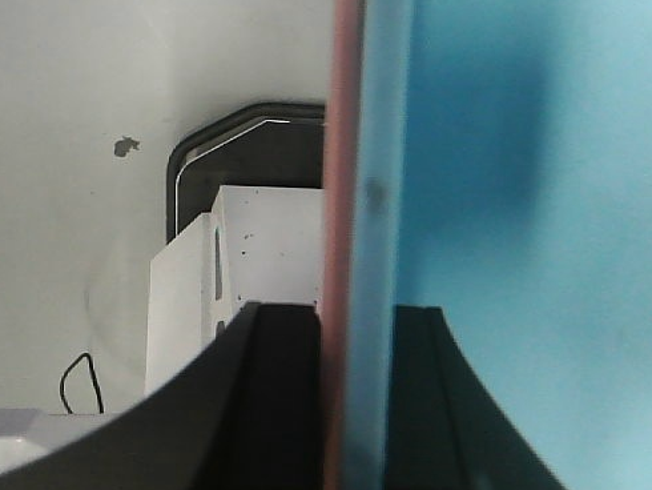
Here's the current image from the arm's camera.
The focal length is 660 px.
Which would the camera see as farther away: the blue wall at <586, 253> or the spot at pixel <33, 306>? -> spot at pixel <33, 306>
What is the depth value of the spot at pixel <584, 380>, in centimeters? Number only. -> 19.1
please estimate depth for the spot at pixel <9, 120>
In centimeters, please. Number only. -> 96.9
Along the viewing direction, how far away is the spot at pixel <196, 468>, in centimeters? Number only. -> 7.0
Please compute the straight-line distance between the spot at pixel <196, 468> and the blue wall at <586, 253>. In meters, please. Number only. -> 0.144
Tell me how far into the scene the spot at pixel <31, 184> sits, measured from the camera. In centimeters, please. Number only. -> 99.1
